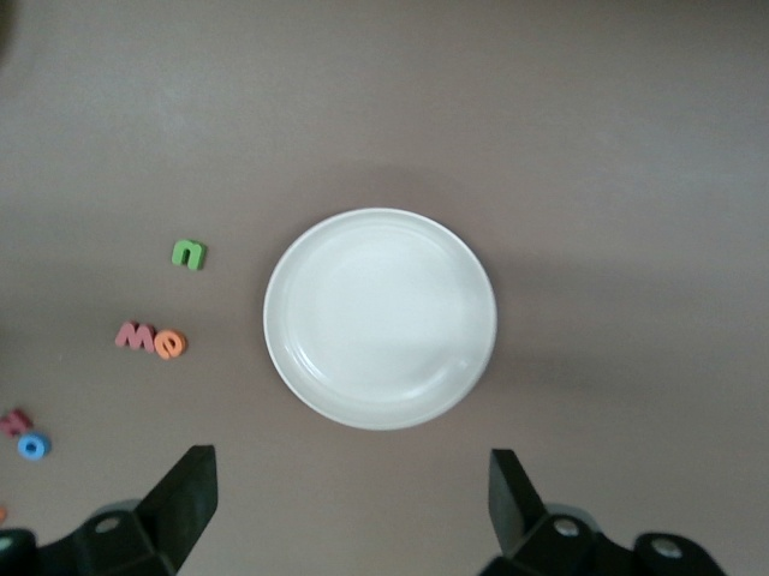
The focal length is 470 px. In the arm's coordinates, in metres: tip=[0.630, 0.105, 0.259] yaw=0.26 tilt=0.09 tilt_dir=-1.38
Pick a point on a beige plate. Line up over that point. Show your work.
Beige plate: pixel (379, 317)
Going straight down, the gripper lands at: (374, 298)
Error right in the image ≈ 0.005 m
Error up in the image ≈ -0.018 m
Image right, in the arm's axes = (cos(yaw), sin(yaw)) = (cos(0.26), sin(0.26)) = (0.966, 0.257)
Image up, in the arm's axes = (-sin(yaw), cos(yaw)) = (-0.257, 0.966)
Move = error right × image right + error up × image up = 0.005 × (0.966, 0.257) + (-0.018) × (-0.257, 0.966) = (0.009, -0.016) m
Goal = tip + move = (0.630, 0.105) + (0.009, -0.016) = (0.639, 0.089) m
Distance to move = √(0.009² + (-0.016)²) = 0.018 m
Lined up already (within 0.02 m)? 0.018 < 0.02, so yes
